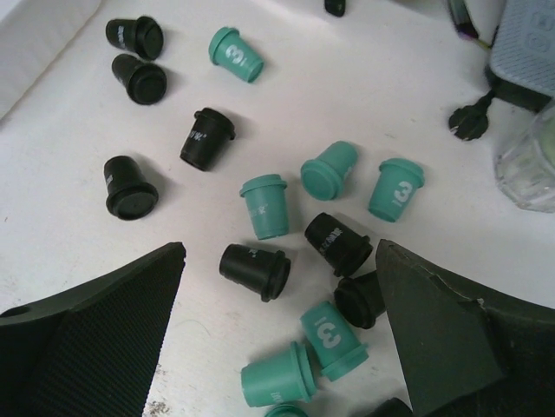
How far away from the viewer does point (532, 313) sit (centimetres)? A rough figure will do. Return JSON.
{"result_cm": 7}

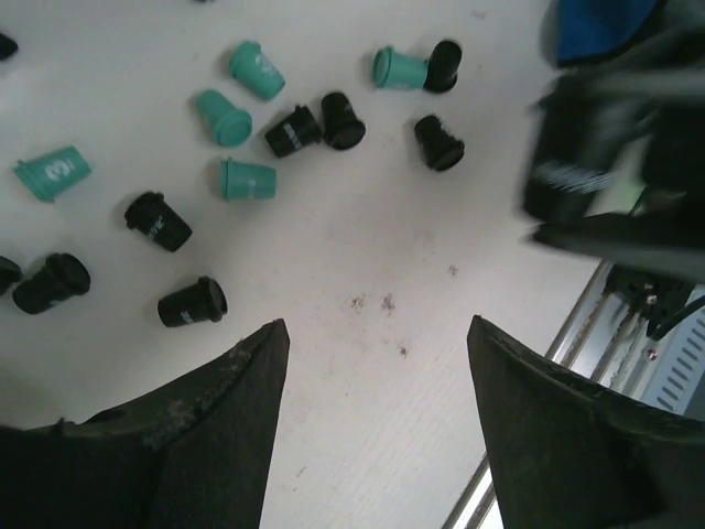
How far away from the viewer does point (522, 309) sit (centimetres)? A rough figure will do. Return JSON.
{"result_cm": 39}

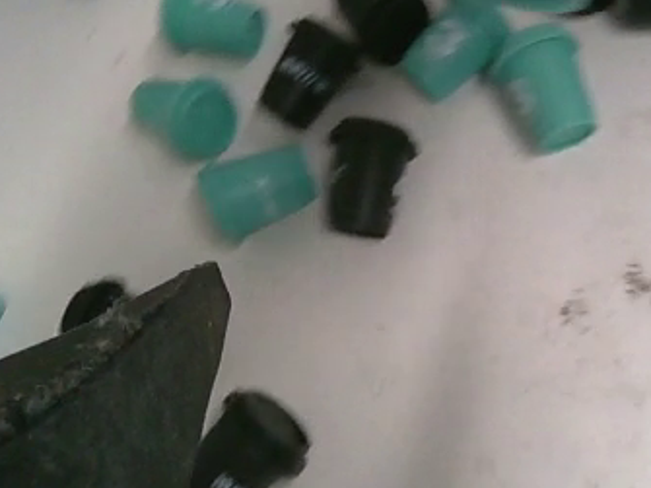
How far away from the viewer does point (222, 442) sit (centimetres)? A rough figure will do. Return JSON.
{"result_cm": 26}

